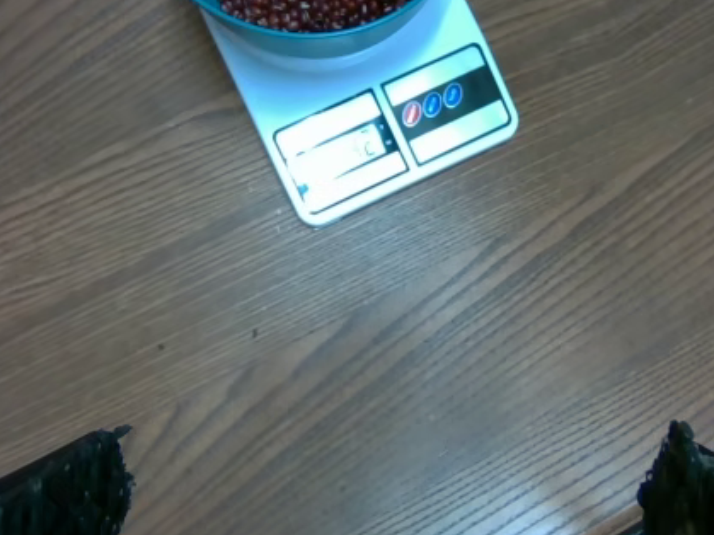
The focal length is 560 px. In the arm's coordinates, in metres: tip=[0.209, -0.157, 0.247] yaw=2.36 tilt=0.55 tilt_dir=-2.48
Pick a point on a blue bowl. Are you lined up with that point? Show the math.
Blue bowl: at (338, 43)
Going straight down, the gripper lands at: (364, 359)
Offset right in the picture ≈ -0.017 m
Offset up in the picture ≈ 0.162 m
Picture right, in the arm's axes = (cos(yaw), sin(yaw)) = (cos(2.36), sin(2.36)) = (-0.710, 0.704)
Picture up, in the arm's axes = (-sin(yaw), cos(yaw)) = (-0.704, -0.710)
Move = offset right × picture right + offset up × picture up = -0.017 × (-0.710, 0.704) + 0.162 × (-0.704, -0.710) = (-0.102, -0.127) m
Goal = tip + move = (0.209, -0.157) + (-0.102, -0.127) = (0.107, -0.284) m
Distance to move = √((-0.102)² + (-0.127)²) = 0.163 m
Lined up (within 0.02 m)? 0.163 ≥ 0.02, so no
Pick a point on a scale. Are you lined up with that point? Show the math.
Scale: at (372, 116)
Going straight down, the gripper lands at: (364, 359)
Offset right in the picture ≈ 0.002 m
Offset up in the picture ≈ 0.148 m
Picture right, in the arm's axes = (cos(yaw), sin(yaw)) = (cos(2.36), sin(2.36)) = (-0.710, 0.704)
Picture up, in the arm's axes = (-sin(yaw), cos(yaw)) = (-0.704, -0.710)
Move = offset right × picture right + offset up × picture up = 0.002 × (-0.710, 0.704) + 0.148 × (-0.704, -0.710) = (-0.106, -0.104) m
Goal = tip + move = (0.209, -0.157) + (-0.106, -0.104) = (0.103, -0.261) m
Distance to move = √((-0.106)² + (-0.104)²) = 0.148 m
Lined up (within 0.02 m)? 0.148 ≥ 0.02, so no
